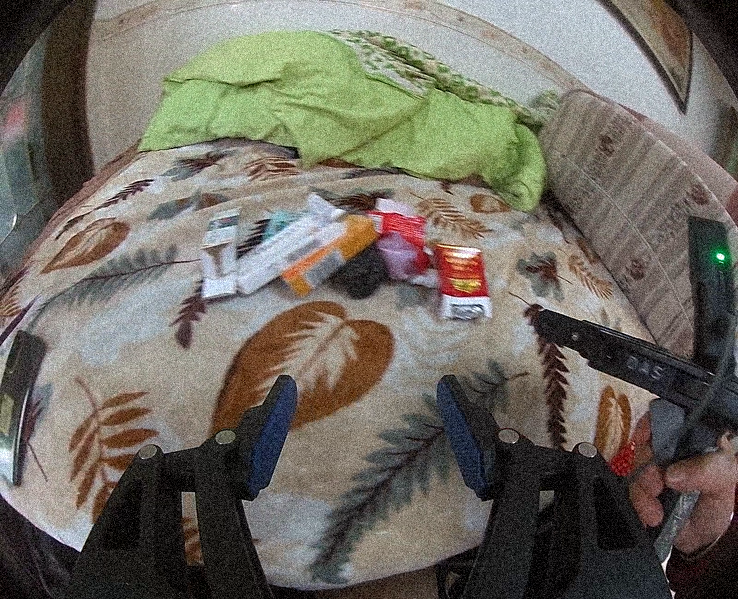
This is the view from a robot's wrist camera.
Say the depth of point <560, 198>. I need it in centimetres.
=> 64.7
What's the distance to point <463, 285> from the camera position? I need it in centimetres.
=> 29.2
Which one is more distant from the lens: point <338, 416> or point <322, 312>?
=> point <322, 312>
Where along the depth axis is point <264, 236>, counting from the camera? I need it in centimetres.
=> 29.7
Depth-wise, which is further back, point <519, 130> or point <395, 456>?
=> point <519, 130>
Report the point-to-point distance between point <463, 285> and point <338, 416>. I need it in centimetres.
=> 18.8
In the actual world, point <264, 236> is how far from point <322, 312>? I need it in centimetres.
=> 11.7
